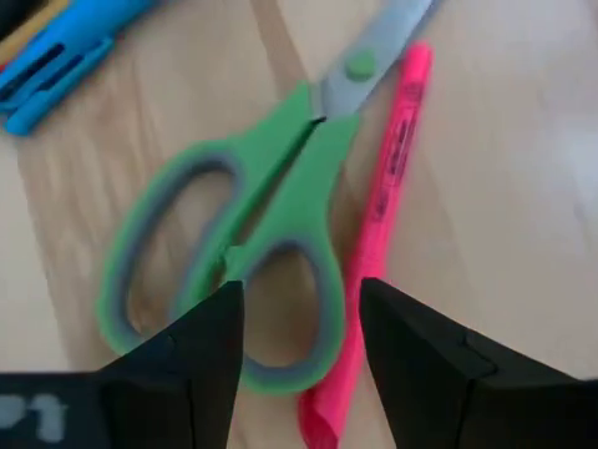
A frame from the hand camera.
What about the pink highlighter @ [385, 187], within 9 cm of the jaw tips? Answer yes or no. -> yes
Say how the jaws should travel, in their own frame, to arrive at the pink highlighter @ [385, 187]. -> 2.7 cm right, 2.4 cm up, 2.9 cm forward
